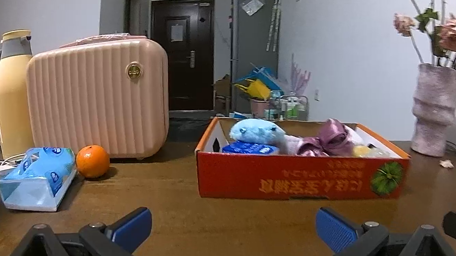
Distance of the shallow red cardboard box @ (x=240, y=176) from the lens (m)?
0.351 metres.
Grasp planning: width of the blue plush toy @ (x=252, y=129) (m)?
0.040 metres.
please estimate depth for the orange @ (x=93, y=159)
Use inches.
15.4 inches.
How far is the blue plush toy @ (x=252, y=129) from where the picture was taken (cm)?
40.6 centimetres.
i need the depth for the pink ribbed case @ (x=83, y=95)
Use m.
0.420 metres.
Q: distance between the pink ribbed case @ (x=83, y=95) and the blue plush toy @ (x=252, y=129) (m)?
0.320 metres.
